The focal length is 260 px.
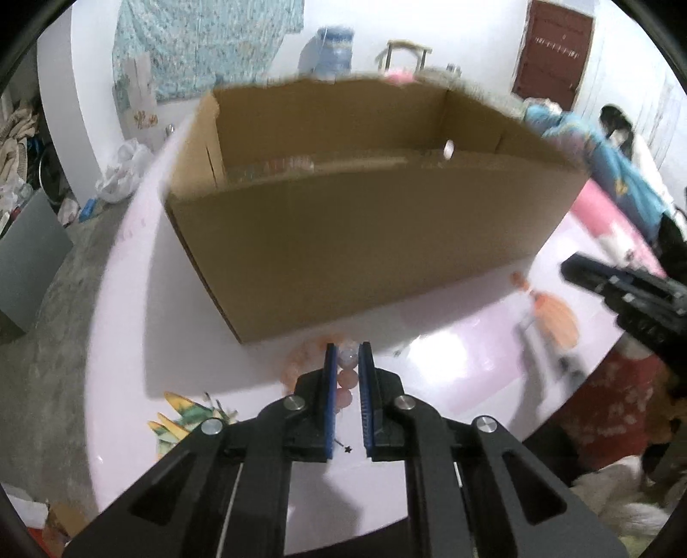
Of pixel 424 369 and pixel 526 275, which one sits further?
pixel 526 275

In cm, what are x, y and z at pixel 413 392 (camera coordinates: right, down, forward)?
(4.3, 6.2, 14.7)

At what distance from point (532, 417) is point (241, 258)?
0.205m

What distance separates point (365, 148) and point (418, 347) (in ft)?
0.820

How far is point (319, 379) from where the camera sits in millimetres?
94

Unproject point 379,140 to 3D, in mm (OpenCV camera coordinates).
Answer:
(46, -187, 290)

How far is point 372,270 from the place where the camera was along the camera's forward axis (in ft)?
0.440

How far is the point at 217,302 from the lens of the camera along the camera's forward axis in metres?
0.113

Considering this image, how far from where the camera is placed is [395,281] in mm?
153

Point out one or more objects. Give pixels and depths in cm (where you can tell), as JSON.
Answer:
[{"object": "bracelet", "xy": [346, 369]}, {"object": "box", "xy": [369, 241], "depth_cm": 11.4}]

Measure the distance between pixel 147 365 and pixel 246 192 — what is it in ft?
0.491

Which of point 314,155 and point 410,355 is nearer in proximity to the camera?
point 410,355

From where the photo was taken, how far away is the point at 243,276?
104mm

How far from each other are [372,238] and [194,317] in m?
0.135

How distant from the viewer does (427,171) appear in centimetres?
8.8

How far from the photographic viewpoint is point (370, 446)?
64 mm

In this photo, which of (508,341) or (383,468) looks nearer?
(383,468)

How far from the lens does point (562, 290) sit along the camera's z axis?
203mm
